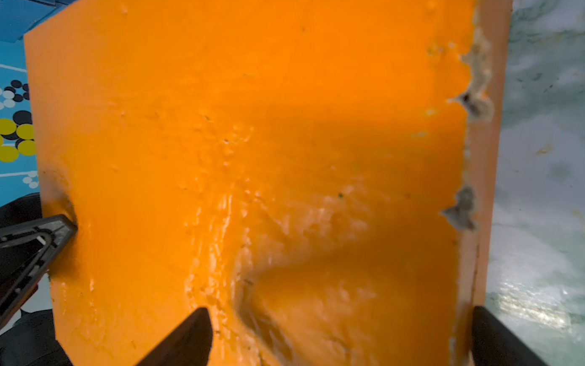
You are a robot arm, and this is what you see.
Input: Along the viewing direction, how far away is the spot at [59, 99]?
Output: Its depth is about 21.5 centimeters.
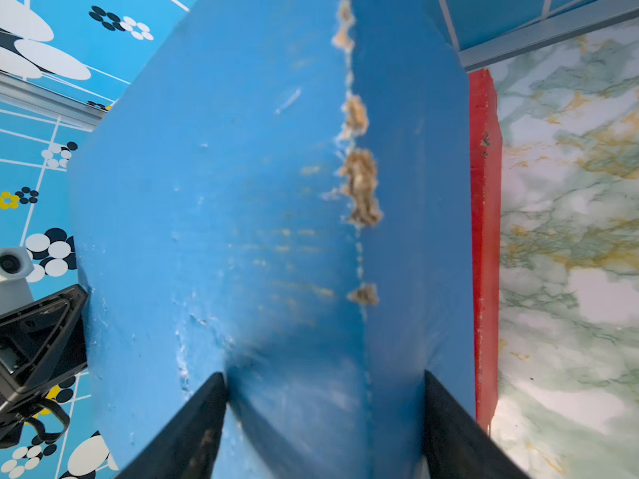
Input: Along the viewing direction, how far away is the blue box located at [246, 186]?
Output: Its depth is about 6.9 centimeters.
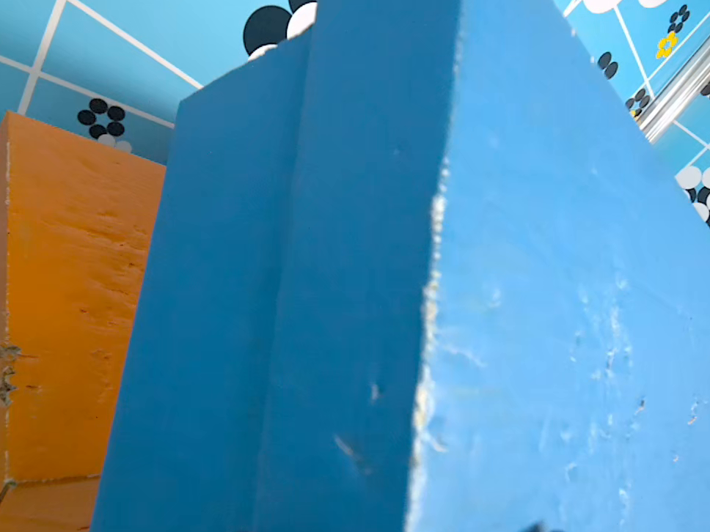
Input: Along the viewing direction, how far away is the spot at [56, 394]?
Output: Its depth is about 21.6 centimeters.
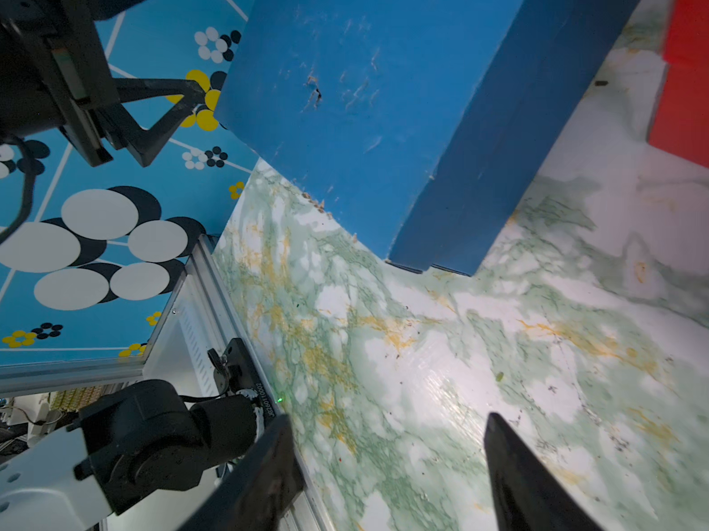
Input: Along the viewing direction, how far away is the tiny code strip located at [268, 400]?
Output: Its depth is about 36.8 centimeters.
